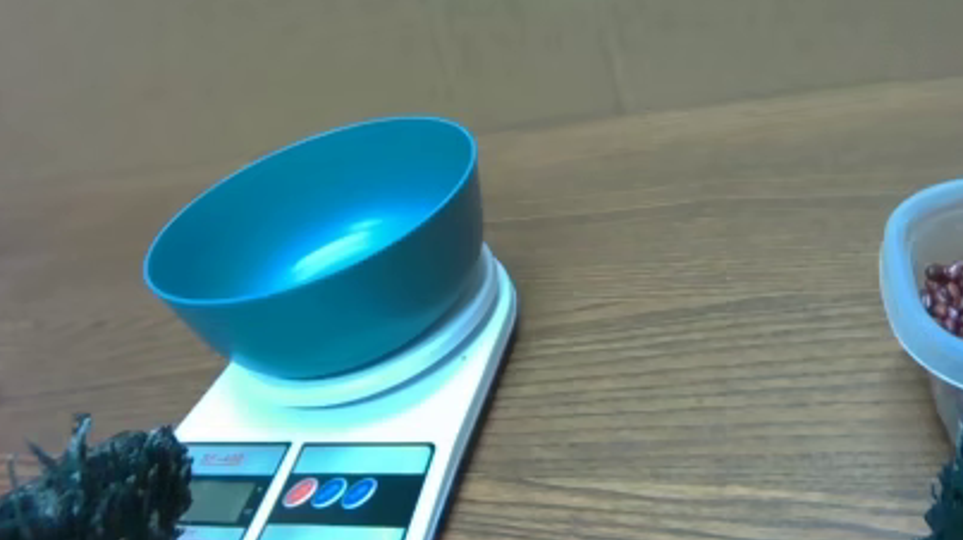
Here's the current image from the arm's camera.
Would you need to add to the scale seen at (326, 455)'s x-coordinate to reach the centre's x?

yes

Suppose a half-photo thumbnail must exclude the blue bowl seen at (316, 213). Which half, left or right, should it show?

right

